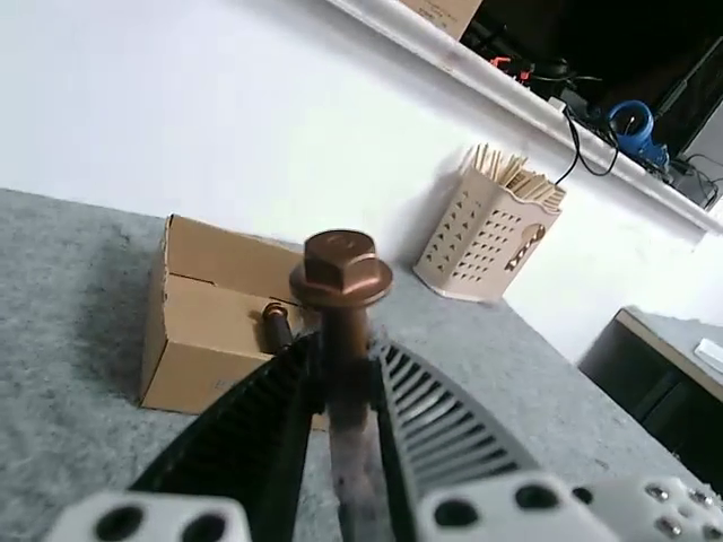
please estimate depth for the point at (183,398)
(Unit: millimetres) Number only.
292
Estimate how far from the lens the point at (599,114) is. (Unit: millimetres) Number only.
833
Which is nearer in depth, the point at (653,59) or the point at (293,103)?
point at (293,103)
Out of the point at (673,358) and the point at (45,420), which one is the farther away?
point at (673,358)
Along the viewing direction, how far away is the point at (663,194)? (Unit: millimetres) Number only.
914
